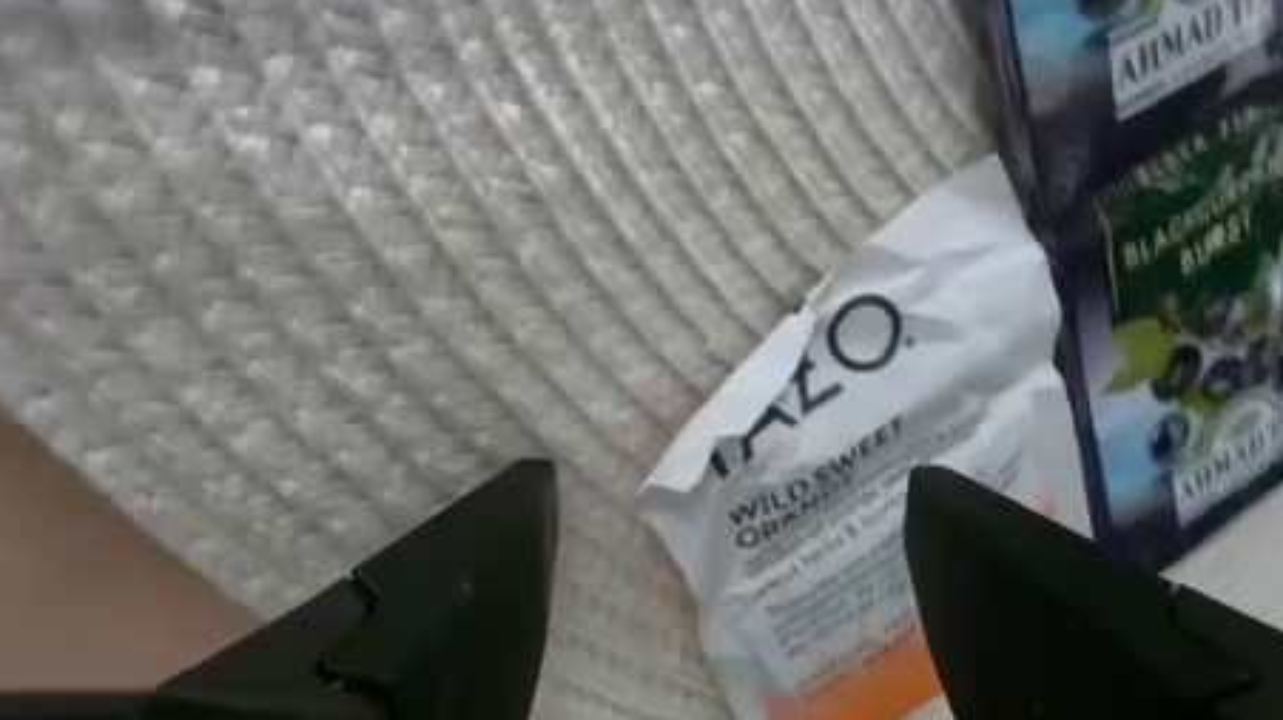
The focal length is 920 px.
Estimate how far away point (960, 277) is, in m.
0.126
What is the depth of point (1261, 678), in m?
0.061
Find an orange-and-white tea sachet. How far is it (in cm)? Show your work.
Pixel: (843, 542)
Opposite edges: (710, 657), (1058, 308)
Apparent span = √((1058 - 710)² + (657 - 308)²) = 493 px
Physical span ≈ 7.1 cm
Depth = focal length · physical span / apparent span = 920 · 7.1 / 493 = 13.2 cm
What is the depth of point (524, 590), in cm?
8.9
